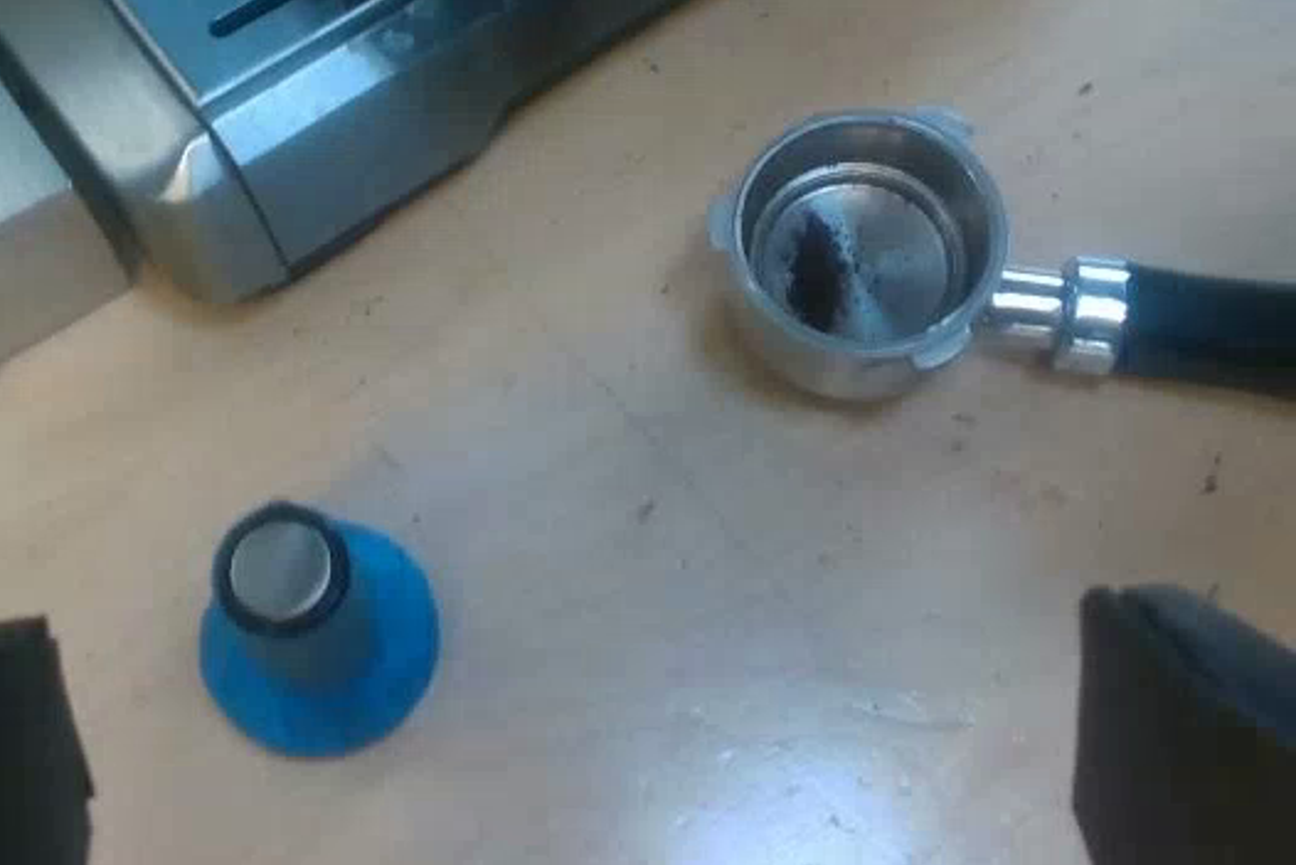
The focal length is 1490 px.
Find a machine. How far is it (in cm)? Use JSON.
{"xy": [360, 62], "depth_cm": 32.0}
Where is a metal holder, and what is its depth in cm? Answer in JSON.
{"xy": [868, 252], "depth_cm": 34.0}
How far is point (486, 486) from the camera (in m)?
0.34
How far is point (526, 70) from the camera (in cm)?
34.8
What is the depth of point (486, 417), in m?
0.35
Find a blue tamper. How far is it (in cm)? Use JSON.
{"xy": [314, 629], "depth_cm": 26.1}
